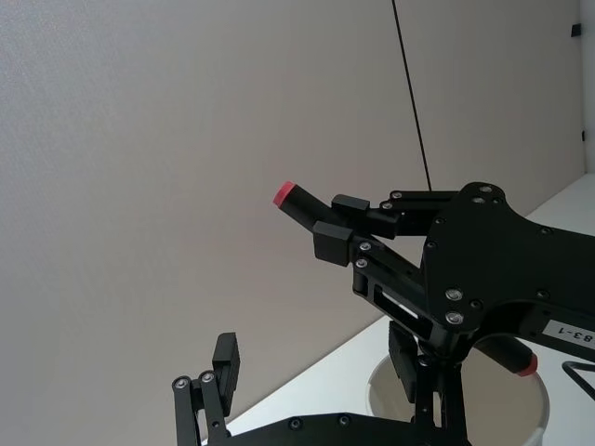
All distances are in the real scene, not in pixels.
range the spot at column 79, row 412 to the spot at column 198, row 163 = 9.1 inches
sensor-to-spot at column 198, row 163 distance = 12.8 inches
the spot at column 79, row 412 z-depth = 11.8 inches
viewer distance to the spot at column 290, row 256 = 15.1 inches
camera depth of the spot at column 263, row 321 = 14.9 inches
